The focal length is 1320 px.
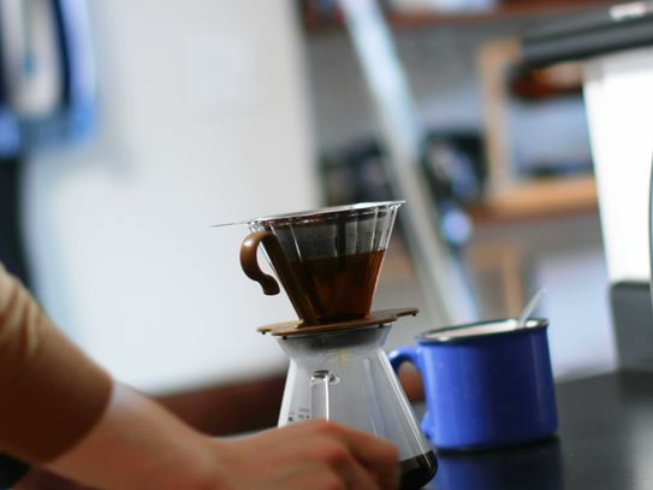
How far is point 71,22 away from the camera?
2.89 meters

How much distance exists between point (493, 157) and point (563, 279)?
49 cm

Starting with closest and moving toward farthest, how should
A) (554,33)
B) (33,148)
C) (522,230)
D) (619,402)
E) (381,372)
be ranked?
(381,372), (619,402), (554,33), (33,148), (522,230)

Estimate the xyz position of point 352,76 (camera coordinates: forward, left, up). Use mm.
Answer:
(3351, -67, 427)

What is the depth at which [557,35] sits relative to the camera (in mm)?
1321

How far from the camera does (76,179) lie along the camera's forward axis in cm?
299

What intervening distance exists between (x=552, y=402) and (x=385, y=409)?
196 mm

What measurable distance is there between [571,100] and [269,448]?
2893 mm

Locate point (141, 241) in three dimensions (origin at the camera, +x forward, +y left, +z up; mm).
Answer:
(3001, 420, 8)

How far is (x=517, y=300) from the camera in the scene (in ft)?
11.2

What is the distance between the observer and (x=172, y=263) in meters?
3.02

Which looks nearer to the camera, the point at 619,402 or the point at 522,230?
the point at 619,402

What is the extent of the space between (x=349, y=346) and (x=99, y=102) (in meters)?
2.24

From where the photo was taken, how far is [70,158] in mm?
2985

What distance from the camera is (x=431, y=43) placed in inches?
135

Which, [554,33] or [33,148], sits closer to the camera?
[554,33]

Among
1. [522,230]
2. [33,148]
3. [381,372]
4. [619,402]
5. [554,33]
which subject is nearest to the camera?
[381,372]

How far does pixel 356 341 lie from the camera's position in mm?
836

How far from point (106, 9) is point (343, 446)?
2418mm

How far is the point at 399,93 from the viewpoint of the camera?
317 centimetres

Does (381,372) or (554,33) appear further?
(554,33)

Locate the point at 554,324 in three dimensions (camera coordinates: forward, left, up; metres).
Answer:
(3.61, -0.62, -0.22)

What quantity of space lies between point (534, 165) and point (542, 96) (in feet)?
0.61
